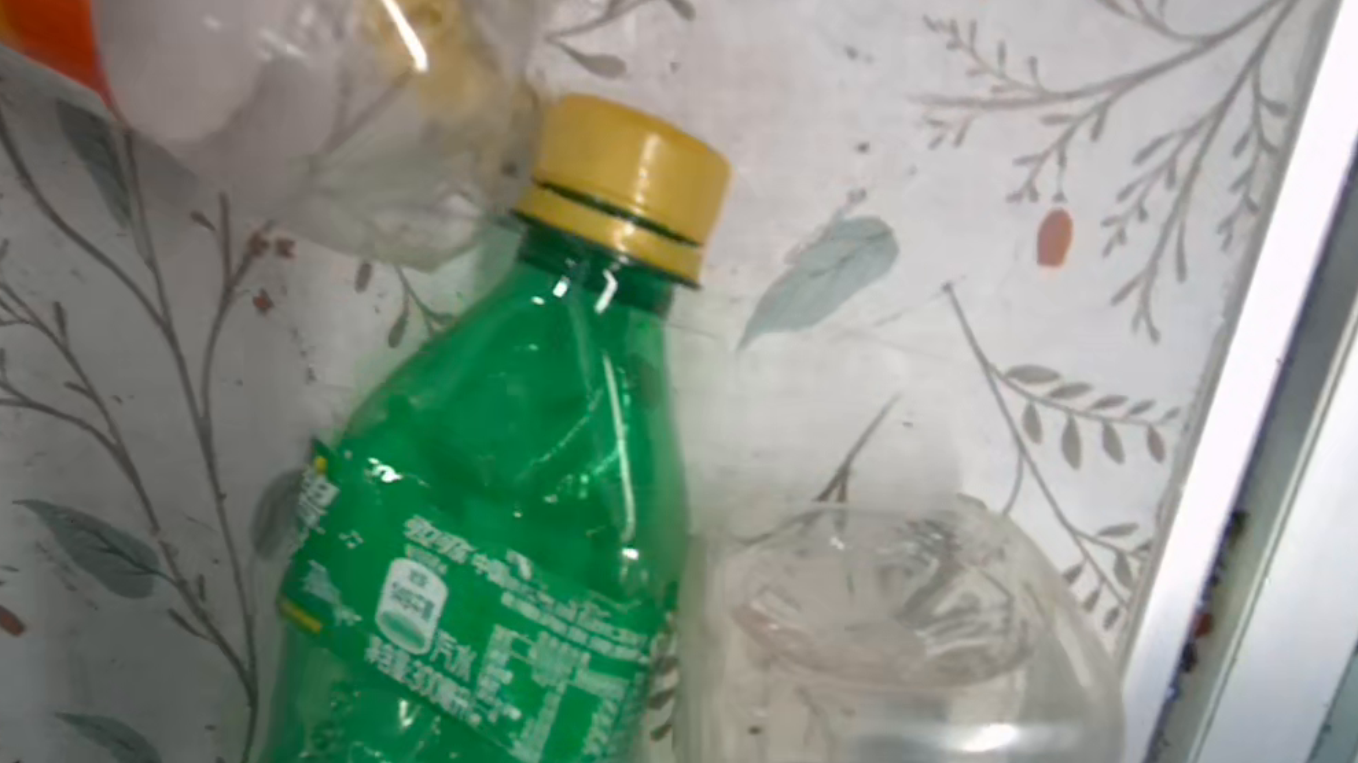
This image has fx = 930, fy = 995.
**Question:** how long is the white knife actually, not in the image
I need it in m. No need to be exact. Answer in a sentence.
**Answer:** I can't tell, because I don't see any white knife.

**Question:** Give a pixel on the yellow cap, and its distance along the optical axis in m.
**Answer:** (x=629, y=180), 0.13 meters

